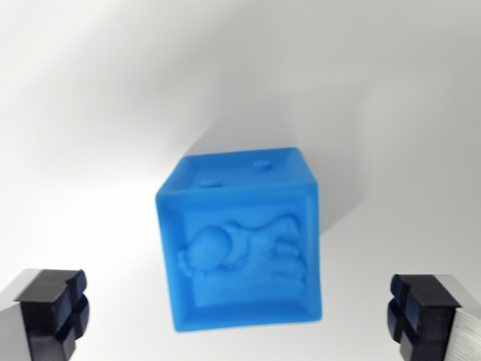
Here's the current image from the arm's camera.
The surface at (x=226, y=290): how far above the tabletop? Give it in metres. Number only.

0.049

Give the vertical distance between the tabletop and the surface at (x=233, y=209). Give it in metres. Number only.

0.049

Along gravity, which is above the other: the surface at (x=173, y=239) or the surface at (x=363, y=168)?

surface at (x=173, y=239)

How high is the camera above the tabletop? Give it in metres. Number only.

0.168

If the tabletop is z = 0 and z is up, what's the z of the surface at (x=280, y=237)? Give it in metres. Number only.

0.049

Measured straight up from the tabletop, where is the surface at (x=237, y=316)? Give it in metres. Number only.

0.051

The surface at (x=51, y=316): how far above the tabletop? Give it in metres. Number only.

0.091

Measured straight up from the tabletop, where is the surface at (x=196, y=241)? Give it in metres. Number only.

0.050

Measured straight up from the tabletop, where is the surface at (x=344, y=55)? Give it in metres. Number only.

0.000

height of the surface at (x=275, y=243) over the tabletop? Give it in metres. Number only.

0.049

